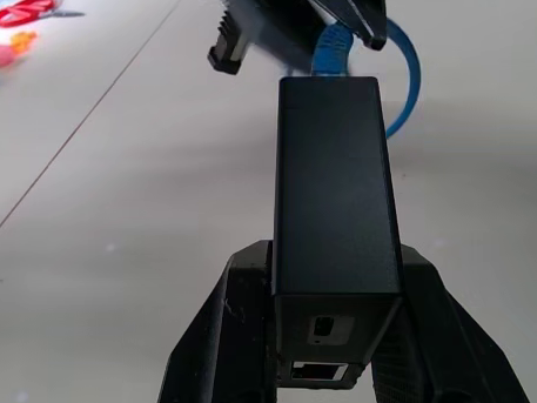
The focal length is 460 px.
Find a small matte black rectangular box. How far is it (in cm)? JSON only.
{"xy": [337, 261], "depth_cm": 6.7}
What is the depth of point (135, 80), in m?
0.43
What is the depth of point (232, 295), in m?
0.07
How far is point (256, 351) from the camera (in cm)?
6.3
